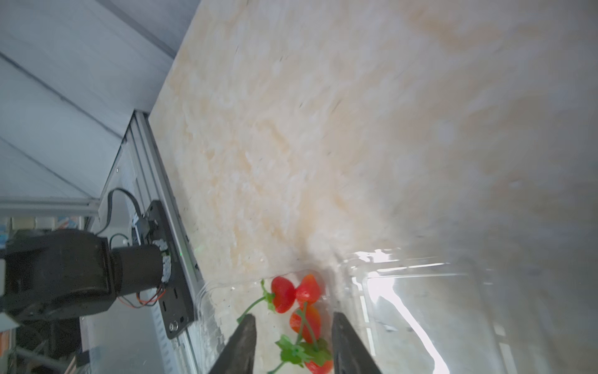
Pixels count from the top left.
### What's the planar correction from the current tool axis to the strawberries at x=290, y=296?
Move 5 millimetres to the left and 56 millimetres down.

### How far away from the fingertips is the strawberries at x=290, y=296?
Estimated at 79 millimetres.

